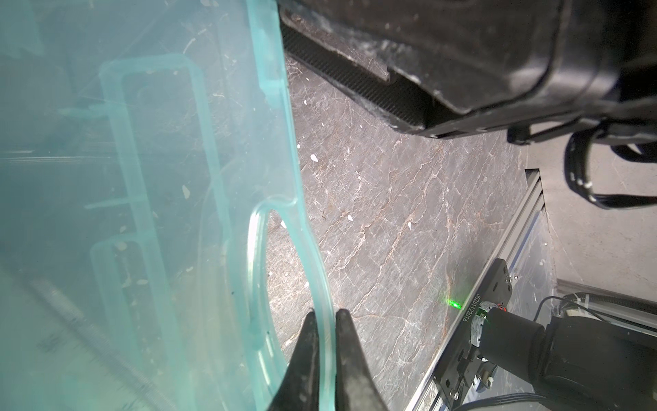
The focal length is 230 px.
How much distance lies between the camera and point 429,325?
0.259m

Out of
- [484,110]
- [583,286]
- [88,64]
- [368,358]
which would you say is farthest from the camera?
[583,286]

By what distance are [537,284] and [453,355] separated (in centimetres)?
30.0

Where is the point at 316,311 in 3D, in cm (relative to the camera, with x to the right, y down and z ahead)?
(-0.5, 4.2, 9.0)

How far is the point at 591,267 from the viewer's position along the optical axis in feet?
1.492

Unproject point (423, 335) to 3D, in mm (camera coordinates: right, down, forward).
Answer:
(105, 143, 252)

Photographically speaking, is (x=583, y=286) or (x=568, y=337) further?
(x=583, y=286)

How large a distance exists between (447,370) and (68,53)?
38.7cm

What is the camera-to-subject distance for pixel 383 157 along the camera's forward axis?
0.209m

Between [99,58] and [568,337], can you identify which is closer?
[99,58]

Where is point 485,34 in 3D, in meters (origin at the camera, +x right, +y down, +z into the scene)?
(0.033, -0.032, 0.048)

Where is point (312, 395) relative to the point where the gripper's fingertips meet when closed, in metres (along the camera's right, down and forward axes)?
(-0.004, -0.001, -0.034)

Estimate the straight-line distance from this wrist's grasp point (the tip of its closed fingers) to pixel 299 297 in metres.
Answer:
0.075

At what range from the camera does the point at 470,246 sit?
305mm

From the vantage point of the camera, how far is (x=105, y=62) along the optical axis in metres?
0.103

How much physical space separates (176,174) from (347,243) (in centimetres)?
12.6

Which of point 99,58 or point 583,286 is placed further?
point 583,286

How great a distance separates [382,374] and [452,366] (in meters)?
0.112

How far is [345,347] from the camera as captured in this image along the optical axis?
7.4cm

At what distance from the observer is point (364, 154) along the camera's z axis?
7.72 inches

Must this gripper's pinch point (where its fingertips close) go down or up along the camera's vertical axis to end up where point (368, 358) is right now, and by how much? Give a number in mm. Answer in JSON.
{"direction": "down", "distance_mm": 86}

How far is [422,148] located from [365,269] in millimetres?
131

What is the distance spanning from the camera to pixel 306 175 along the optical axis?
0.166 meters

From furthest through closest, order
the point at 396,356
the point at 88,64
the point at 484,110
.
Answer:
the point at 396,356
the point at 88,64
the point at 484,110

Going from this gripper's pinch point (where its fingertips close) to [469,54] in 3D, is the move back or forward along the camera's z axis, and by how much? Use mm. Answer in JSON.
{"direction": "back", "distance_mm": 46}

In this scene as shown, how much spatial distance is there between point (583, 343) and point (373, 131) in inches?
11.08

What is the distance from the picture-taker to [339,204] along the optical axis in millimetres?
183
